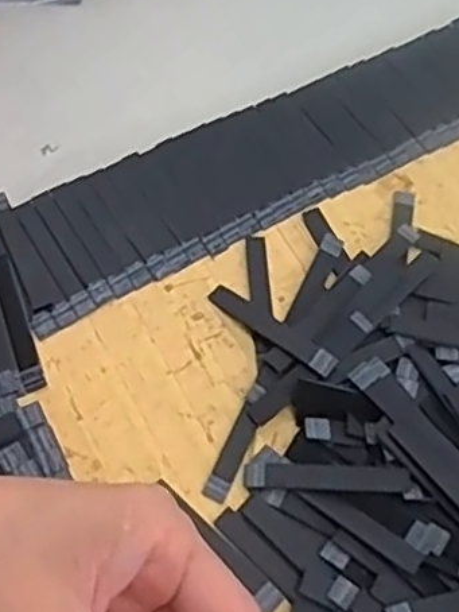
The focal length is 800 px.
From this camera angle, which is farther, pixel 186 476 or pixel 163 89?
pixel 163 89

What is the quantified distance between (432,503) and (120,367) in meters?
0.129

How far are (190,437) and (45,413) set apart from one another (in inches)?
2.27

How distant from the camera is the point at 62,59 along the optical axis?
40.7 centimetres

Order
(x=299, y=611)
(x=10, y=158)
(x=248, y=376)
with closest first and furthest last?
(x=299, y=611), (x=248, y=376), (x=10, y=158)

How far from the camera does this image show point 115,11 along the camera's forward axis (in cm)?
42.2

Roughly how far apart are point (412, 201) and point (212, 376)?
12.7 centimetres

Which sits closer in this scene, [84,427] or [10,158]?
[84,427]

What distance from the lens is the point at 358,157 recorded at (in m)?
0.380

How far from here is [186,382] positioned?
32.9 cm

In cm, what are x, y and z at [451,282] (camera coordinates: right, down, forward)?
(9.3, -1.0, 34.7)

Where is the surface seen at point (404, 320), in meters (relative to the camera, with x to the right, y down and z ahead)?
(0.071, 0.005, 0.334)

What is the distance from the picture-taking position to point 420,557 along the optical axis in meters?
0.297

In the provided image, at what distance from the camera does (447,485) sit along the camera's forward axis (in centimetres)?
30.1

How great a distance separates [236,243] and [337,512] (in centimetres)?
12.0

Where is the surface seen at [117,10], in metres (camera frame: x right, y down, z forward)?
(-0.061, -0.161, 0.423)

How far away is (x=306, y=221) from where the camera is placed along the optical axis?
365mm

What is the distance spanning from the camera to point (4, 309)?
1.077 feet

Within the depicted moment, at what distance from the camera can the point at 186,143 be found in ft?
1.228

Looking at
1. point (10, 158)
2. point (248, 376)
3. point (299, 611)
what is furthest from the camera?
point (10, 158)

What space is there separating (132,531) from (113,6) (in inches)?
11.83

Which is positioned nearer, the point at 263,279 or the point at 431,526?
the point at 431,526

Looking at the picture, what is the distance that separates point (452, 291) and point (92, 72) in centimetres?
21.0
